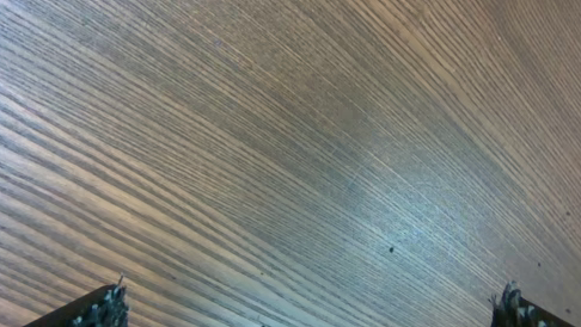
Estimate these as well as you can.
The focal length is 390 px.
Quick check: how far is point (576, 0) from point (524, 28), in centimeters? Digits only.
3.9
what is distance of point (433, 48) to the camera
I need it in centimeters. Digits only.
20.3
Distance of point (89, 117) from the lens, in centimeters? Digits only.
17.2
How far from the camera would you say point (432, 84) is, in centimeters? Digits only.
21.0
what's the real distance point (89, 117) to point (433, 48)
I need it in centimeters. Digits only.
17.1
